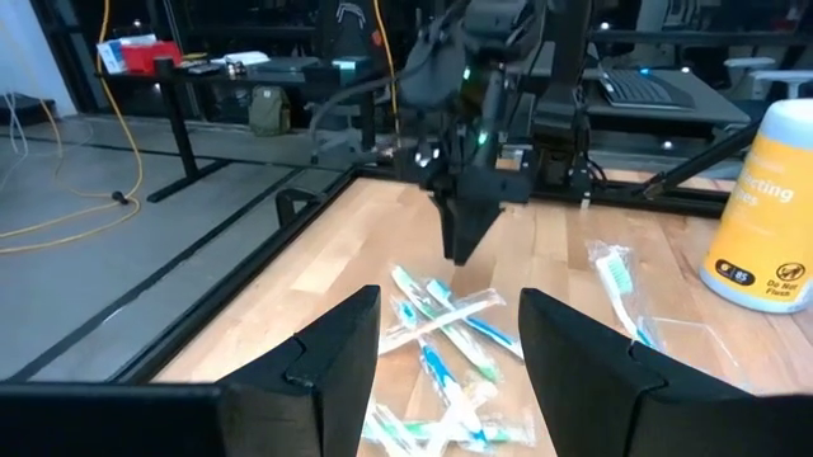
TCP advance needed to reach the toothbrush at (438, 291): 0.35 m.
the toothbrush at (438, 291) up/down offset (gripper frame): 0.18 m down.
